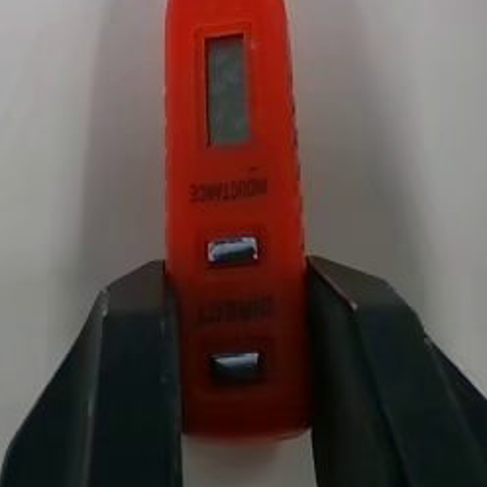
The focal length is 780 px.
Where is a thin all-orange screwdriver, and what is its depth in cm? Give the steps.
Pixel: (226, 107)
Edges: (165, 108), (292, 103)
Span in pixels = sqrt((292 - 165)**2 + (108 - 103)**2) = 127 px
Physical span ~ 1.6 cm
Distance = focal length * physical span / span in pixels = 780 * 1.6 / 127 = 9.8 cm
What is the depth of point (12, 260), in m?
0.109
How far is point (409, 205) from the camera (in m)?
0.108
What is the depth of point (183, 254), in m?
0.090
